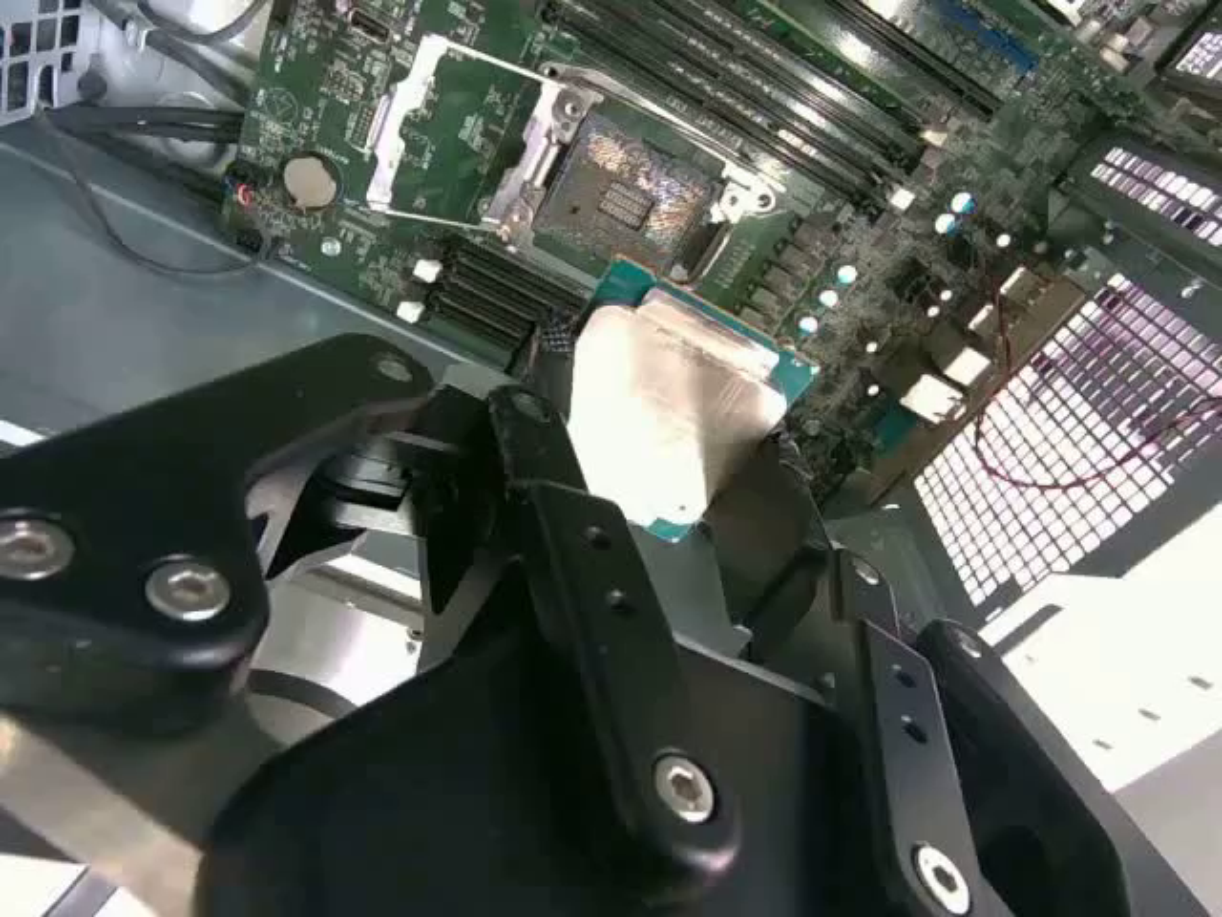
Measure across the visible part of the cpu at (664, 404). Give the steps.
True span ≈ 3.9 cm
Edges: (576, 344), (740, 456)
Span in pixels = √((740 - 576)² + (456 - 344)²) = 199 px
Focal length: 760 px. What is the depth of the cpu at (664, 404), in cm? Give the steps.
Depth = focal length × true span / span in pixels = 760 × 3.9 / 199 = 14.9 cm
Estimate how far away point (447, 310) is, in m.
0.325
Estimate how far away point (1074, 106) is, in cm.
27.5
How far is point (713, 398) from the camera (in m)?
0.147
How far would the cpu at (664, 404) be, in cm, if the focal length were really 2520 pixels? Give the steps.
Depth = focal length × true span / span in pixels = 2520 × 3.9 / 199 = 49.4 cm
